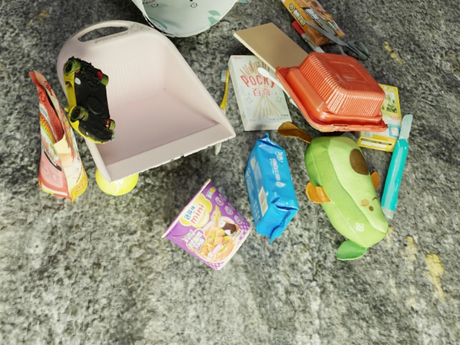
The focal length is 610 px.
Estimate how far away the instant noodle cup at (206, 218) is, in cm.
90.5
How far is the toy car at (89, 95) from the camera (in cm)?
89.2
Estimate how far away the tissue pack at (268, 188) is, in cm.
97.3
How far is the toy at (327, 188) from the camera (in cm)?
100.3
